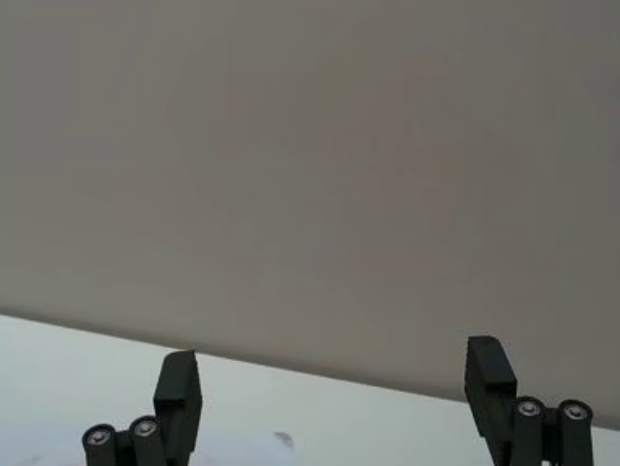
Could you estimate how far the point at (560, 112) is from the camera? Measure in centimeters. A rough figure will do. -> approx. 36 centimeters
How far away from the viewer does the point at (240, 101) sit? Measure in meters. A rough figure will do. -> approx. 0.40 meters
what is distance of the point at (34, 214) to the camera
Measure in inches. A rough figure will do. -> approx. 19 inches
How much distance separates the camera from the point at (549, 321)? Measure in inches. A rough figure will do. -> approx. 17 inches
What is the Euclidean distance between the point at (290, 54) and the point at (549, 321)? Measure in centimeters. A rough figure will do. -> approx. 24 centimeters
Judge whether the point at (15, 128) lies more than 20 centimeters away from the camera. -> yep
